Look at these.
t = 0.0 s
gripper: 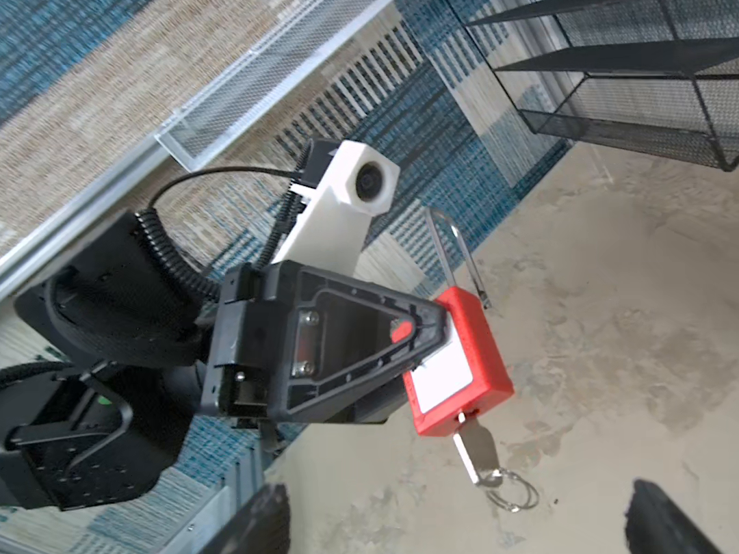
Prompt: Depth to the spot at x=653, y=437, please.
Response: About 35.2 cm.

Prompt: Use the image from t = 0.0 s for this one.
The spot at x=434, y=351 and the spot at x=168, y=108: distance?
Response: About 56.4 cm.

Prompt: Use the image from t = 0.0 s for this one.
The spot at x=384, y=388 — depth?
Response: About 22.6 cm.

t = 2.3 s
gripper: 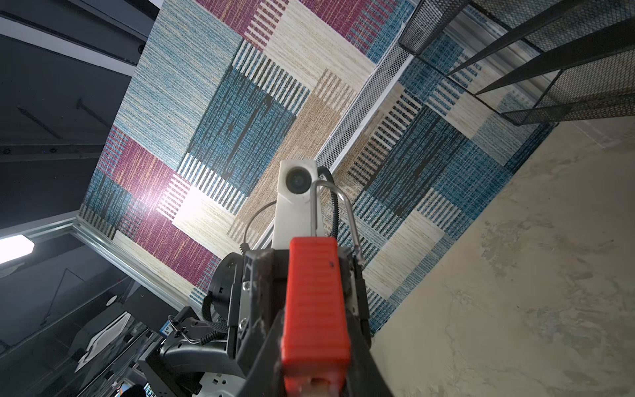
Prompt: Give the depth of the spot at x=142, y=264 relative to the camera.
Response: About 72.4 cm.

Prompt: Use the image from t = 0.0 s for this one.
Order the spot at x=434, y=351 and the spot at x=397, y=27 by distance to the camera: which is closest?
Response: The spot at x=434, y=351.

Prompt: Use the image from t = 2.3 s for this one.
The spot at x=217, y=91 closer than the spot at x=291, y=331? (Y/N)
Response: N.

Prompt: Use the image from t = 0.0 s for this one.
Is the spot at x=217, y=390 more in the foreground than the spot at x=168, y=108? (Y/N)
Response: Y.

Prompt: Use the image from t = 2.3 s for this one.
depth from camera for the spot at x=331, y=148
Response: About 54.5 cm.

